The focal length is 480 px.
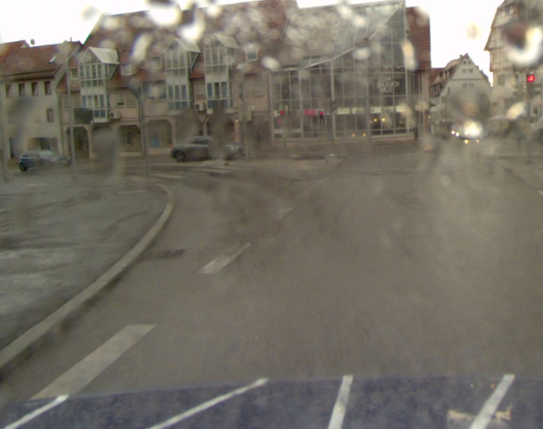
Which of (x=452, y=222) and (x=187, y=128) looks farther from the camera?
(x=187, y=128)

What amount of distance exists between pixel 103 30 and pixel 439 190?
49.1 m

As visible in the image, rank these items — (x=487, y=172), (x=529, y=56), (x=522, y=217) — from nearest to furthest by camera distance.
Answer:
1. (x=522, y=217)
2. (x=487, y=172)
3. (x=529, y=56)

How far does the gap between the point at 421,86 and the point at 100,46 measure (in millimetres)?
32565

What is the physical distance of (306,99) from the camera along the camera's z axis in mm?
37118

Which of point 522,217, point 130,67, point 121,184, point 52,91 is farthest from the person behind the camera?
point 52,91

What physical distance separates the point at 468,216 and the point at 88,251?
6.00 metres

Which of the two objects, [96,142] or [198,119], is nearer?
[198,119]

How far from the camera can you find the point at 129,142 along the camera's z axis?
4960 centimetres

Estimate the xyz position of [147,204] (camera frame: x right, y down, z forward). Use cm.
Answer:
(-288, -32, 1226)

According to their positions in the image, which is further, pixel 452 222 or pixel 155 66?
pixel 155 66

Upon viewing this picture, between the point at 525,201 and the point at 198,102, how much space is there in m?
36.1

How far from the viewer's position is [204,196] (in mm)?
14070

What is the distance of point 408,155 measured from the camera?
21766mm

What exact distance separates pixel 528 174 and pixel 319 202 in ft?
18.4

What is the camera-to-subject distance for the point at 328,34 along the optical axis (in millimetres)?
36922

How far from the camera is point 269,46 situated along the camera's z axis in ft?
127

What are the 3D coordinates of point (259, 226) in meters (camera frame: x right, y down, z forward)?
(-0.15, 0.18, 9.06)

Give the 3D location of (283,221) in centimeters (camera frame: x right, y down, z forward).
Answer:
(29, 11, 931)

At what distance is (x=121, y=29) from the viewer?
49.5 meters

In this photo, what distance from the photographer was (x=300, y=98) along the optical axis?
3712 cm

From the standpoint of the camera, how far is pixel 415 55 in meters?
38.3

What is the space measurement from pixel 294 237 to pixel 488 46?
73.3 metres
